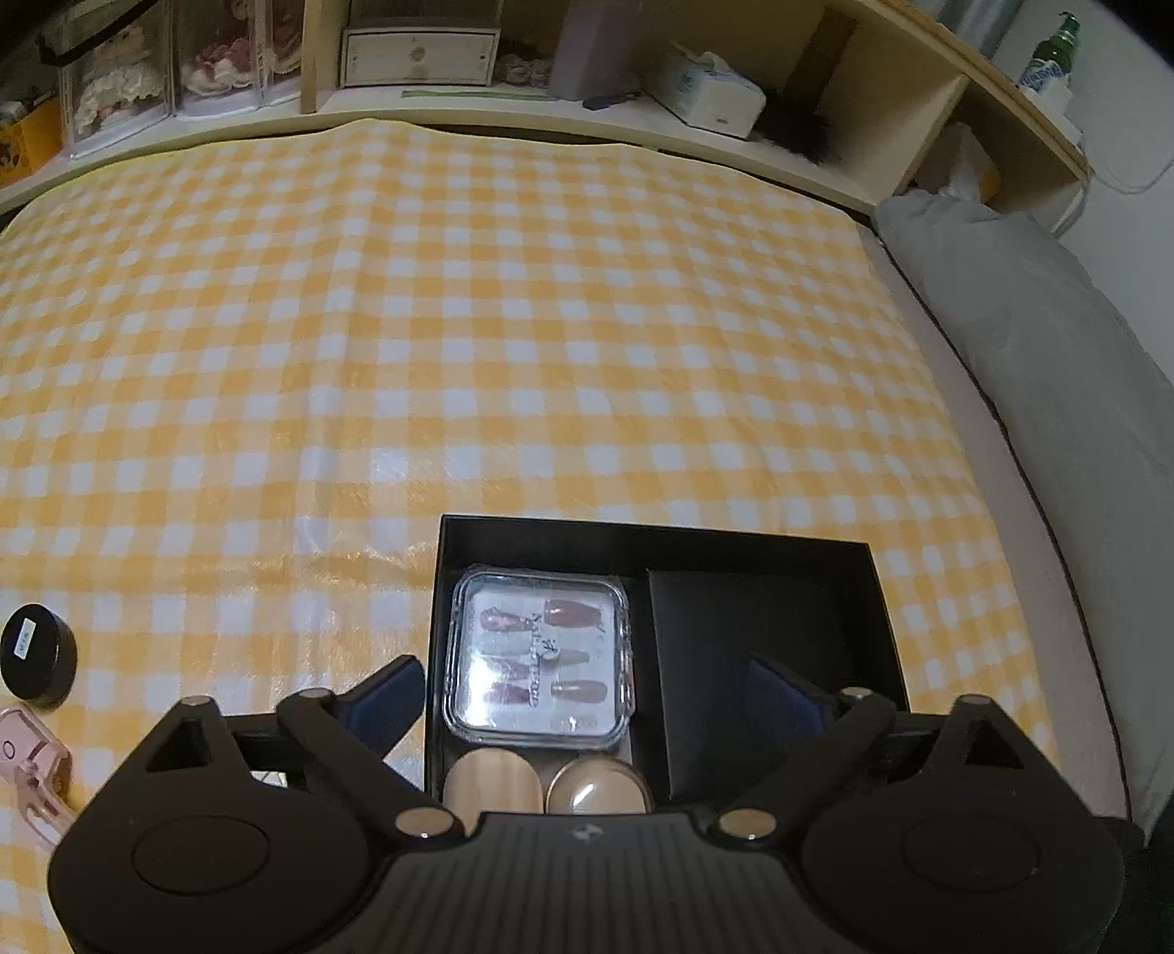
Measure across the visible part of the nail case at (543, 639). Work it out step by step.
Real span ~ 7.3 cm
Edge pixels: (535, 746), (548, 573)
Apparent span = sqrt((548 - 535)**2 + (746 - 573)**2) = 173 px
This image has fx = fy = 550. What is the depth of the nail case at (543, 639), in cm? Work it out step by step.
Distance = focal length * real span / apparent span = 550 * 7.3 / 173 = 23.2 cm
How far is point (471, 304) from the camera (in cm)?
32.8
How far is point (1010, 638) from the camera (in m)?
0.33
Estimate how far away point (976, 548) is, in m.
0.35
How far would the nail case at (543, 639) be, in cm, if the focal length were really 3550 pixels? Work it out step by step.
Distance = focal length * real span / apparent span = 3550 * 7.3 / 173 = 149.8 cm
